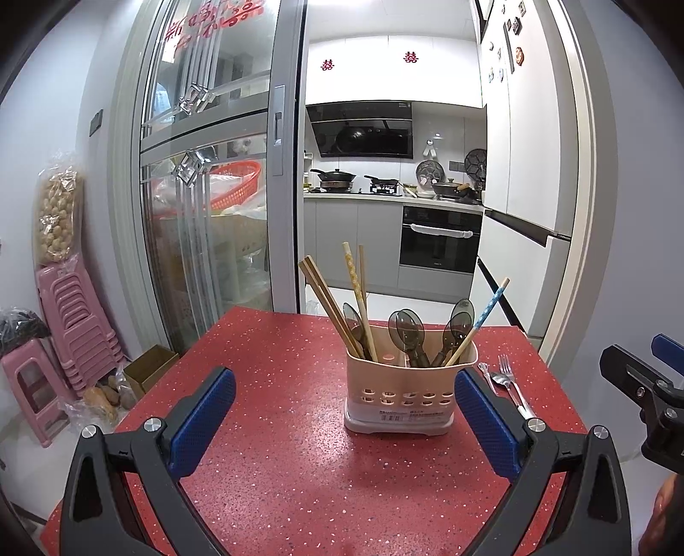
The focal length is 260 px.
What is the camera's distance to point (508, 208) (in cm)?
81.8

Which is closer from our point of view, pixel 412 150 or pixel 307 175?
pixel 412 150

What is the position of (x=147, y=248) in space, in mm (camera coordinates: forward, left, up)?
(775, 739, 165)

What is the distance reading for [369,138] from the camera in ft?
6.722

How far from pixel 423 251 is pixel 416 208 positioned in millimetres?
324

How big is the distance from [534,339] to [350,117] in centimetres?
210.7

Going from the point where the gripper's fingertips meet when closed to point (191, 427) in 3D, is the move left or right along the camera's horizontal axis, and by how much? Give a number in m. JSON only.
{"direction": "left", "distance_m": 0.050}

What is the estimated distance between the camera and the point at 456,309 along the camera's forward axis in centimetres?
30.9

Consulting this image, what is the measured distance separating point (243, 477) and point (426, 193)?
89.37 inches

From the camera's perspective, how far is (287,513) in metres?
0.205

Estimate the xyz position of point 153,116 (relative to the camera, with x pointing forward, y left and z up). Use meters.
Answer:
(0.572, 0.661, 0.605)

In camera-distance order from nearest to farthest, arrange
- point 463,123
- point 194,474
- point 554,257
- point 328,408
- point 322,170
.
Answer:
1. point 194,474
2. point 328,408
3. point 554,257
4. point 463,123
5. point 322,170

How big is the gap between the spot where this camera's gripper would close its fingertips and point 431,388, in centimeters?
19.1

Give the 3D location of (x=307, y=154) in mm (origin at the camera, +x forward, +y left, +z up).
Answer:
(2281, 359, 1327)

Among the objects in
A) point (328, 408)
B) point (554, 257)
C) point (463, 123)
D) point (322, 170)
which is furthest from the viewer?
point (322, 170)

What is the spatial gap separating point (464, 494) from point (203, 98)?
99.3 centimetres

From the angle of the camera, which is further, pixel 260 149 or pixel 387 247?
pixel 387 247

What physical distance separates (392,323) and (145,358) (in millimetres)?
1090

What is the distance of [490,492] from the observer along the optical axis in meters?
0.213

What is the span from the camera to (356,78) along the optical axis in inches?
62.20

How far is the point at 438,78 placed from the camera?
1.410 metres

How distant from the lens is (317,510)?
213mm

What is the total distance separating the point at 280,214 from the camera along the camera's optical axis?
22.19 inches

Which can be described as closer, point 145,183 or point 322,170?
point 145,183

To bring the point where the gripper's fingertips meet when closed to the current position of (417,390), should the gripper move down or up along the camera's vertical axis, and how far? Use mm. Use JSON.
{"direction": "down", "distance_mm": 77}

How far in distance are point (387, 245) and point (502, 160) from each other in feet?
3.732

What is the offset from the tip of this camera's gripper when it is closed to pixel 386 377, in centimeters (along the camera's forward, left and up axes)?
(14.4, -4.6, -5.8)
